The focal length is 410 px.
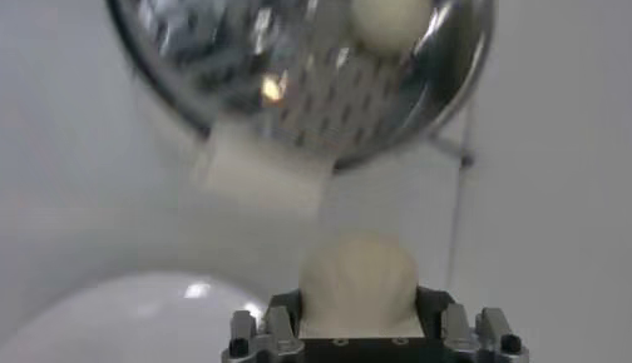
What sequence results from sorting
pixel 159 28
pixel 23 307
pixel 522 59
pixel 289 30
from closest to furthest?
pixel 159 28
pixel 289 30
pixel 23 307
pixel 522 59

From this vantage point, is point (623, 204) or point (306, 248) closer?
point (306, 248)

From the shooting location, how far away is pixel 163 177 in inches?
17.46

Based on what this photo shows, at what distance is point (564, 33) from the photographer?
59.0cm

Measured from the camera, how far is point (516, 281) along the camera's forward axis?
20.70 inches

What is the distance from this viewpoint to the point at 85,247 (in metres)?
0.409

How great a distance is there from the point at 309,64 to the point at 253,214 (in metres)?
0.191

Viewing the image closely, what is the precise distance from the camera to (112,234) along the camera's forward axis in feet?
1.374

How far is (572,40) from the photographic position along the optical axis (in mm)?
591

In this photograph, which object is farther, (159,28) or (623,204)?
(623,204)

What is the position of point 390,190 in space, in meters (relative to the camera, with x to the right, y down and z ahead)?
(0.098, 0.012, 0.536)

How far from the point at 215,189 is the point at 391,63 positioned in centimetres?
20.7

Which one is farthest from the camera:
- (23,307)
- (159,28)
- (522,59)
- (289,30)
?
(522,59)

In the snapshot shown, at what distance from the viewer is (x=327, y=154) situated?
348 mm

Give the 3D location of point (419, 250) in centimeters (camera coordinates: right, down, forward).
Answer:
(13.8, 9.3, 53.9)

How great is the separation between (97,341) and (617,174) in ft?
2.336

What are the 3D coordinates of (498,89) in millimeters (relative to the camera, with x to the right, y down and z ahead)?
(253, -128, 565)

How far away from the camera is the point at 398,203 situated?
538 mm

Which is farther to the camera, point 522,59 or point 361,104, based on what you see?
point 522,59

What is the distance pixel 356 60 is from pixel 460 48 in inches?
3.62

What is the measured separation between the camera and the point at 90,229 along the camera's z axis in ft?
1.355

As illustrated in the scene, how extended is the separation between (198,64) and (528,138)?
0.451 meters

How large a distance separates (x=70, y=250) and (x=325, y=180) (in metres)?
0.275
